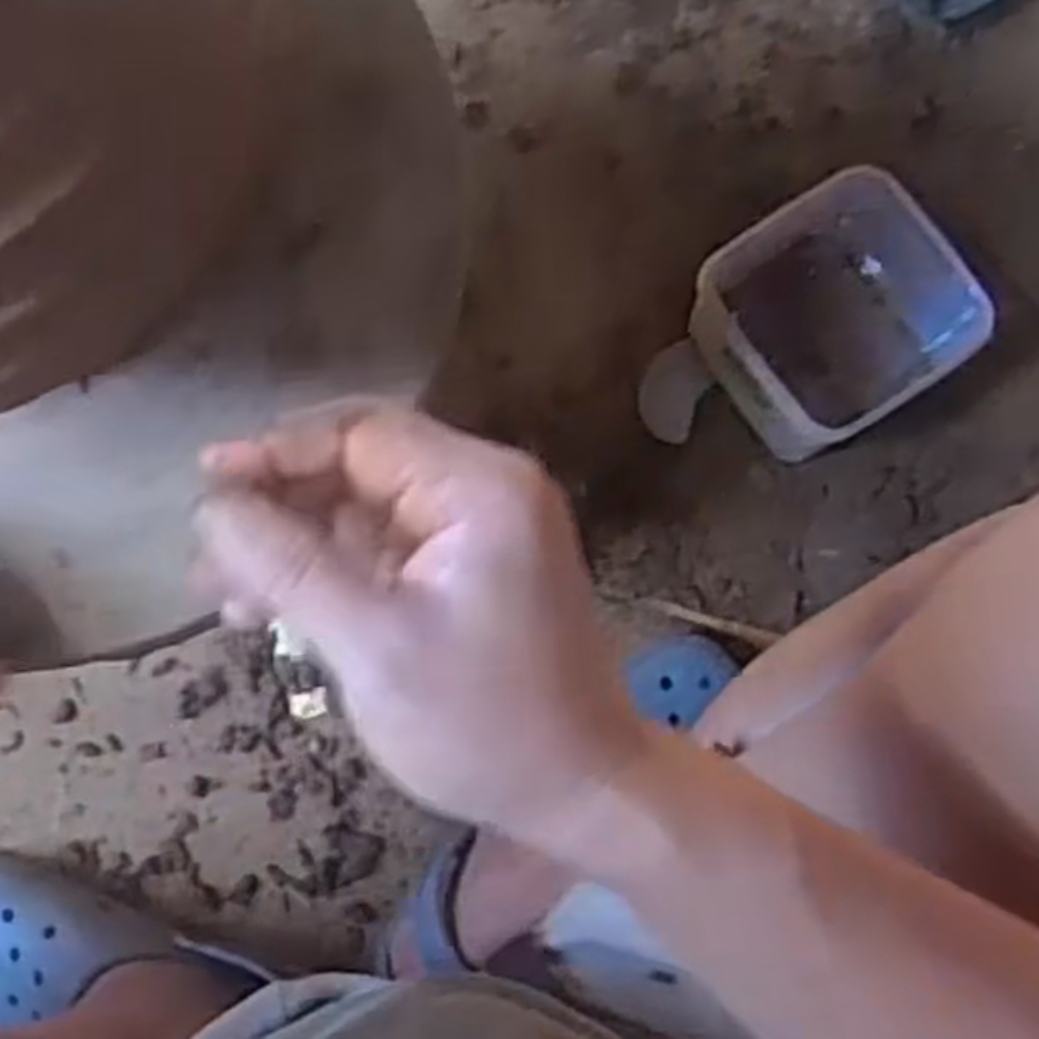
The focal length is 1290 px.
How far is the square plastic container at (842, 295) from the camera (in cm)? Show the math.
Opposite edges: (653, 433), (947, 236)
Physical size: about 21.6 cm
Size in the image = sqrt((947 - 653)^2 + (433 - 236)^2) = 354 px
Depth = focal length * physical size / size in the image = 1290 * 21.6 / 354 = 78.7 cm
